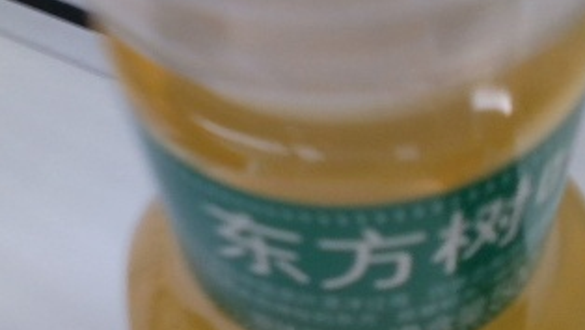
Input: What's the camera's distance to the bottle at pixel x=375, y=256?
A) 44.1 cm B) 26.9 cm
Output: B)
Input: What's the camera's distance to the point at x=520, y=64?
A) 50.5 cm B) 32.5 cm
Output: B)
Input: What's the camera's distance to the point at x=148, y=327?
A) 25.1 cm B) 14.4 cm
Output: A)
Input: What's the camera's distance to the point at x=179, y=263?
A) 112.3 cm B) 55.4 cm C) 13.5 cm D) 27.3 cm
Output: D)
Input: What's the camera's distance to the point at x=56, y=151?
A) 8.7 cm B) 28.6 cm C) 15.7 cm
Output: B)
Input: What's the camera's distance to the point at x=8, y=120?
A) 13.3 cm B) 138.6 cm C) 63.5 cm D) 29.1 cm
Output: D)
